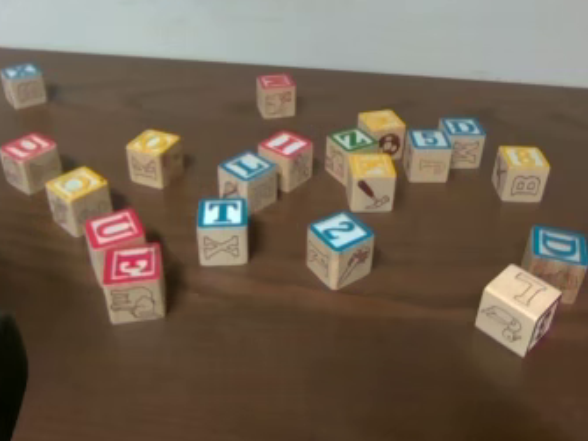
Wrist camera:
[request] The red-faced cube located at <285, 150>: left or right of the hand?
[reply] Left.
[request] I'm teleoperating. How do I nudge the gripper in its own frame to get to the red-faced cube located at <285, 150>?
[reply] 1.7 cm left, 9.6 cm down and 30.8 cm forward.
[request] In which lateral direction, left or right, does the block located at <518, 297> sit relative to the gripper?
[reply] Right.
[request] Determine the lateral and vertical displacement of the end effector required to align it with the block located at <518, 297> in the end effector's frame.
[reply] 11.1 cm right and 12.0 cm down.
